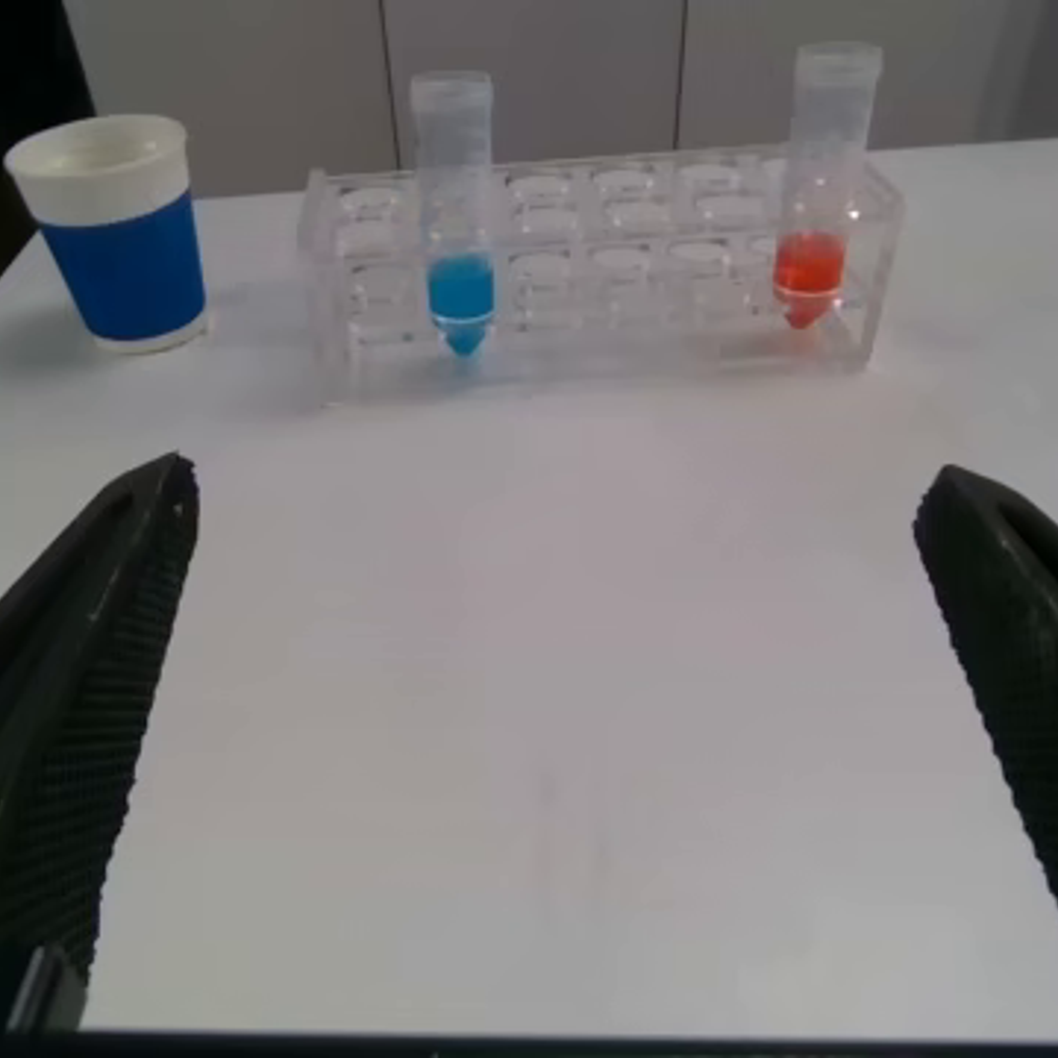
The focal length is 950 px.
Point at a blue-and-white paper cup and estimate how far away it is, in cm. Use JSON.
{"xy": [142, 268], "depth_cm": 43.0}
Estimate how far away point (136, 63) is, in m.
1.10
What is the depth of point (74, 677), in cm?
8.3
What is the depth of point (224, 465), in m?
0.39
